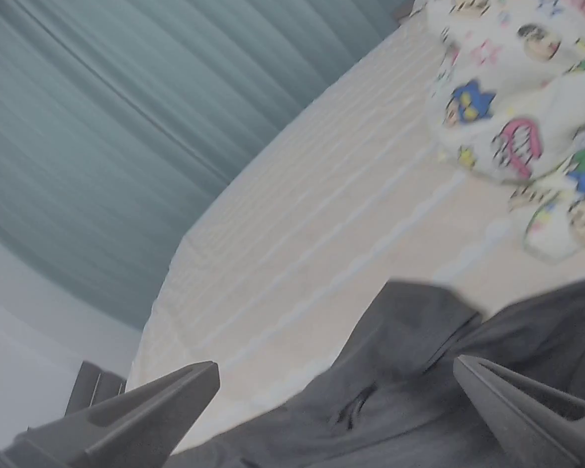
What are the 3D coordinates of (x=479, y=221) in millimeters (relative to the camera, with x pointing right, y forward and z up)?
(153, 179, 11)

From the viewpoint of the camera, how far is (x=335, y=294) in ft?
0.856

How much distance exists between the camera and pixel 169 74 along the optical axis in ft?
3.790

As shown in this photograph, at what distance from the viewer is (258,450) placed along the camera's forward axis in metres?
0.198

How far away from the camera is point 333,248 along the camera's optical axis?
0.310 m

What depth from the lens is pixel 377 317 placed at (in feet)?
0.613

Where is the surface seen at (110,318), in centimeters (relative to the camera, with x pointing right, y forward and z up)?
(-160.2, 197.2, -71.2)

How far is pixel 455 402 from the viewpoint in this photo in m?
0.117

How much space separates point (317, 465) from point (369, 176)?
13.15 inches

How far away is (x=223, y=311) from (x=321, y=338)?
249 millimetres

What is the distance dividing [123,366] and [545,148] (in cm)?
257.0

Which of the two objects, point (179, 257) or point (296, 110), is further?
point (296, 110)

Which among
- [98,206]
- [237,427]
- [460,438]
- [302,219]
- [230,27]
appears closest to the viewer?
[460,438]

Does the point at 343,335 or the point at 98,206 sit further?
the point at 98,206

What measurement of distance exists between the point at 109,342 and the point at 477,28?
261.7 cm

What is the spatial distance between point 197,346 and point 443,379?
417 mm

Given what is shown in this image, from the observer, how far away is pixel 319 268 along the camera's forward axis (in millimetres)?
305

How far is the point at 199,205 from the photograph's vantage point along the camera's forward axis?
1.562 meters

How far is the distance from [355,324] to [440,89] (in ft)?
0.829

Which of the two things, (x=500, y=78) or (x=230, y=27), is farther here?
(x=230, y=27)

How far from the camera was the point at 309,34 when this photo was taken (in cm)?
112.3

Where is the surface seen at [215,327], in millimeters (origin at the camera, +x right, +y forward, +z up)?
(-134, 421, -157)

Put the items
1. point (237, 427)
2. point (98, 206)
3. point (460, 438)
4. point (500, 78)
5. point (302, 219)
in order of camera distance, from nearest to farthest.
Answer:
point (460, 438) → point (500, 78) → point (237, 427) → point (302, 219) → point (98, 206)
